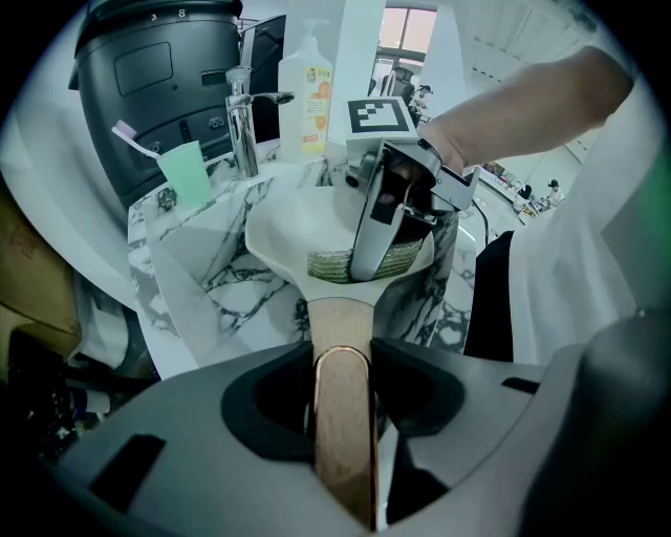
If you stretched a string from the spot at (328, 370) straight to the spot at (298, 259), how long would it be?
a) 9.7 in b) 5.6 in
a

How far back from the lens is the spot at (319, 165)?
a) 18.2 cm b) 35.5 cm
b

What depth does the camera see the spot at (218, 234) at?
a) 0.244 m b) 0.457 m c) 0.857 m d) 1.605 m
a

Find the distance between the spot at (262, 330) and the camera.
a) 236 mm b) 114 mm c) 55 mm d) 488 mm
a

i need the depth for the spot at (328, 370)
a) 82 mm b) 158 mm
a

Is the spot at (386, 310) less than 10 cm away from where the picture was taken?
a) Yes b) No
b

